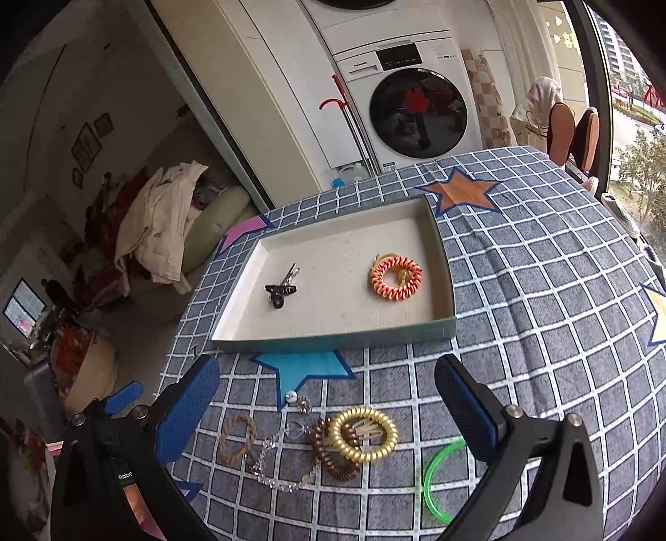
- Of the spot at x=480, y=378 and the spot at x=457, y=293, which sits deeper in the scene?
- the spot at x=457, y=293
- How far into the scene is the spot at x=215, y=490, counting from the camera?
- 19.2 cm
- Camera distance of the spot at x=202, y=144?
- 115.7 cm
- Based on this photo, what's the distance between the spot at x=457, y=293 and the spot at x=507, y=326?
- 6.7 cm
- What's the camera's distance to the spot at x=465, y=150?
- 107.4 cm
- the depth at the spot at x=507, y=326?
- 19.7 cm
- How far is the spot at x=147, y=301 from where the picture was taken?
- 120.6 cm
